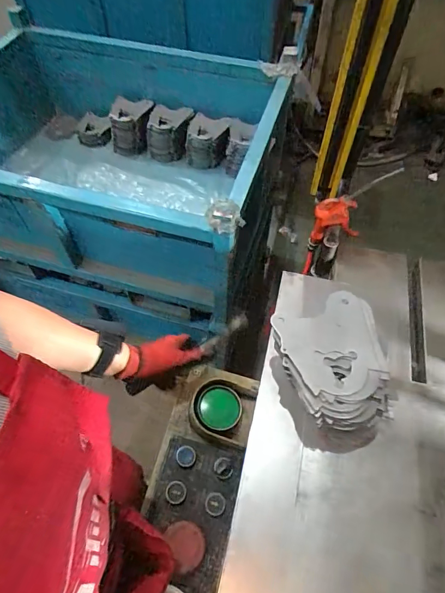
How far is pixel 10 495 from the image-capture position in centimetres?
20.7

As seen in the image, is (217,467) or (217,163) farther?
(217,163)

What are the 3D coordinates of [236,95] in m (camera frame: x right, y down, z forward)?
(0.041, -0.597, 1.121)

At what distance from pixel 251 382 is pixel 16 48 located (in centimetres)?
122.1

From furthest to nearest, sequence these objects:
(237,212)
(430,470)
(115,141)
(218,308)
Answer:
(115,141), (218,308), (237,212), (430,470)

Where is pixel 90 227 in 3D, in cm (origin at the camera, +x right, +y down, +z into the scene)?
(-32.4, -17.0, 93.0)

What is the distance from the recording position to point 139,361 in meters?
0.532

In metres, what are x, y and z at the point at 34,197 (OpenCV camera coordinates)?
(-0.408, -0.215, 0.817)

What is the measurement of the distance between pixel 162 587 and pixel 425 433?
39.0 cm

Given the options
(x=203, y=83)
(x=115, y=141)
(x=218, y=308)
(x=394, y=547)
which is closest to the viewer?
(x=394, y=547)

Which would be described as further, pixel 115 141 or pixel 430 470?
pixel 115 141

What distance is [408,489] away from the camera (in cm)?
49.5

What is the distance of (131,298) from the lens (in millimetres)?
1154

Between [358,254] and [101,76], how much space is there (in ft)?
3.302

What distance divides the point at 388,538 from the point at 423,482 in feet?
0.298

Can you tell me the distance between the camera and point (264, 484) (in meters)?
0.496

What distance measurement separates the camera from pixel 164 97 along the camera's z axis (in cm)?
120.3

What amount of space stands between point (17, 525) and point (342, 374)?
0.381m

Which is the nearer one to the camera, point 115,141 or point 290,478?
point 290,478

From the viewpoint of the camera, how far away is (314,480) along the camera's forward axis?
1.630 ft

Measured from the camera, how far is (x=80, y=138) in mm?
1288

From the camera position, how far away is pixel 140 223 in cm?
80.7

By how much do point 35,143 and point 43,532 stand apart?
1331mm
